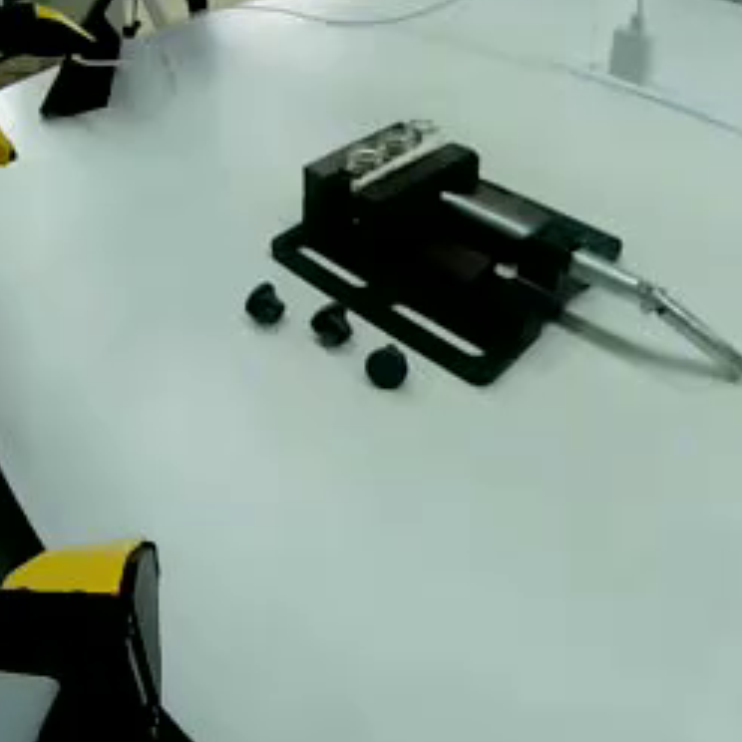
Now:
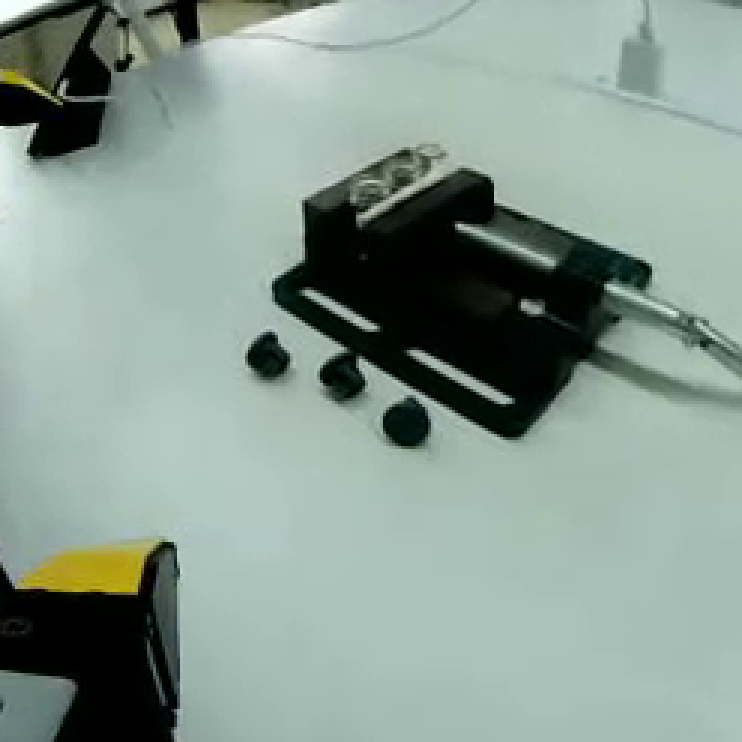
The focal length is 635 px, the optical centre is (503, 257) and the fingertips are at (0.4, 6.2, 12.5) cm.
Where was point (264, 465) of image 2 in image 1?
[257, 407]
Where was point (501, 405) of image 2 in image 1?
[473, 356]
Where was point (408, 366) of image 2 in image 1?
[391, 319]
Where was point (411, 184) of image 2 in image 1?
[403, 154]
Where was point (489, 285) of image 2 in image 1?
[469, 249]
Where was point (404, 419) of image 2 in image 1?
[384, 364]
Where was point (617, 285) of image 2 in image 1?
[586, 255]
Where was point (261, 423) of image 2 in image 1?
[255, 367]
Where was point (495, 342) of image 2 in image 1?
[471, 301]
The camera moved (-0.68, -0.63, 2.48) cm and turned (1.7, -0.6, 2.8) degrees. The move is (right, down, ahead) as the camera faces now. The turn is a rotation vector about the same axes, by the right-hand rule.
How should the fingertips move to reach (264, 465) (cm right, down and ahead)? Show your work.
Same point in image 1: (257, 407)
Lens distortion: too large to triangulate
Depth by eye ≈ 22.4 cm
Right of the camera ≈ -9.2 cm
Down from the camera ≈ 8.0 cm
Offset = (right, down, depth) − fingertips = (-9.2, 8.0, 22.4) − (0.4, 6.2, 12.5) = (-9.6, 1.8, 9.9) cm
Between the fingers? no
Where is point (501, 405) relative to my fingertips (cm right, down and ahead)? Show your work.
Same point in image 1: (473, 356)
Lens distortion: small
Corrected for the turn = (473, 356) rotated by (-1.7, 0.6, -2.8) degrees = (485, 377)
Disparity in y = 377 − 405 = -28 px
Pixels from centre = 377 − 257 = 120 px
Depth = (focal length × move down − pixels from centre × move ahead) / disparity = (635 × (-0.63) − 120 × 2.48) / (-28) = (-400.05 − 297.6) / (-28) = -697.65 / (-28) = 24.9 cm
Right of the camera = (x − centre x) × depth / focal length = (501 − 503) × 24.9 / 635 = -0.1 cm
Down from the camera = (y − centre y) × depth / focal length = (405 − 257) × 24.9 / 635 = 5.8 cm
Offset = (right, down, depth) − fingertips = (-0.1, 5.8, 24.9) − (0.4, 6.2, 12.5) = (-0.5, -0.4, 12.4) cm
Between the fingers? no
